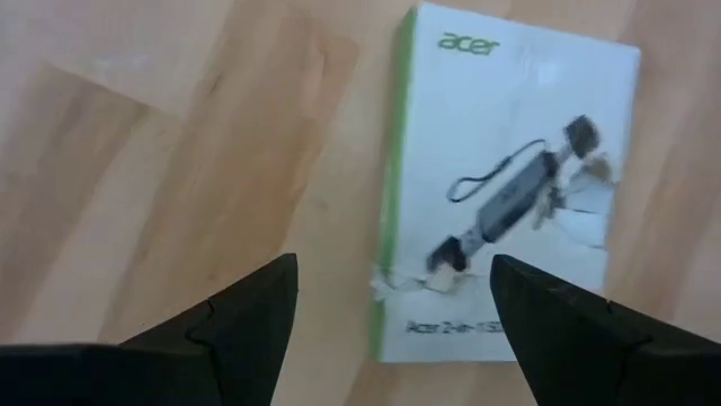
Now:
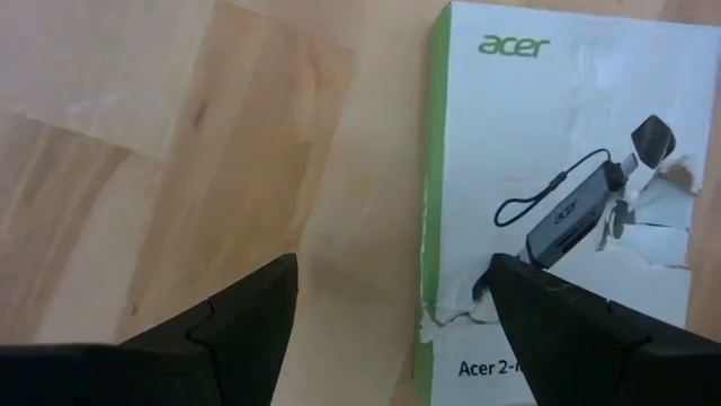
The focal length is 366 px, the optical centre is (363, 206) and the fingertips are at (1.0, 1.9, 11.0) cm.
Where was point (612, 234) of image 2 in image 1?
[547, 215]
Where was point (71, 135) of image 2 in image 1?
[99, 90]
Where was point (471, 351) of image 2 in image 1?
[419, 312]
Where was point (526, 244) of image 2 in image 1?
[477, 220]
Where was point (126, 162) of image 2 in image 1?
[147, 119]
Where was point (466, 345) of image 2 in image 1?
[415, 307]
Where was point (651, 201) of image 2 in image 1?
[578, 189]
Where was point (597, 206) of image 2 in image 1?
[536, 191]
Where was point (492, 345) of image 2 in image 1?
[439, 309]
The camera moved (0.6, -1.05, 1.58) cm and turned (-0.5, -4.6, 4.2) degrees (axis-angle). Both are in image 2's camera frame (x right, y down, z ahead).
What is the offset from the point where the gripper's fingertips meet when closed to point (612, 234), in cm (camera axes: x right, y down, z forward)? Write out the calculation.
Same point in image 1: (547, 215)
Lens distortion: small
Without the rotation = (547, 215) rotated by (0.5, 4.6, -4.2) degrees = (585, 197)
Shift in y = 197 − 234 = -37 px
Pixels from centre = 197 − 206 = -9 px
Depth = (focal length × move down − pixels from centre × move ahead) ÷ shift = (366 × (-1.05) − (-9) × 1.58) ÷ (-37) = (-384.3 − (-14.22)) ÷ (-37) = -370.08 ÷ (-37) = 10.0 cm
Right of the camera = (x − centre x) × depth ÷ focal length = (612 − 363) × 10.0 ÷ 366 = 6.8 cm
Down from the camera = (y − centre y) × depth ÷ focal length = (234 − 206) × 10.0 ÷ 366 = 0.8 cm
Offset = (right, down, depth) − fingertips = (6.8, 0.8, 10.0) − (1.0, 1.9, 11.0) = (5.8, -1.1, -1.0) cm
Would the fingertips close on that exact spot? no
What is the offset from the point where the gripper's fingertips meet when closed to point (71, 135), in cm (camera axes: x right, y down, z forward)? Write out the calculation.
Same point in image 1: (99, 90)
Lens distortion: small
Without the rotation = (99, 90) rotated by (0.5, 4.6, -4.2) degrees = (133, 110)
Shift in x = 133 − 71 = 62 px
Pixels from centre = 133 − 363 = -230 px
Depth = (focal length × move right − pixels from centre × move ahead) ÷ shift = (366 × 0.6 − (-230) × 1.58) ÷ 62 = (219.6 − (-363.4)) ÷ 62 = 583 ÷ 62 = 9.4 cm
Right of the camera = (x − centre x) × depth ÷ focal length = (71 − 363) × 9.4 ÷ 366 = -7.5 cm
Down from the camera = (y − centre y) × depth ÷ focal length = (135 − 206) × 9.4 ÷ 366 = -1.8 cm
Offset = (right, down, depth) − fingertips = (-7.5, -1.8, 9.4) − (1.0, 1.9, 11.0) = (-8.5, -3.7, -1.6) cm
Would the fingertips close on that exact spot? no
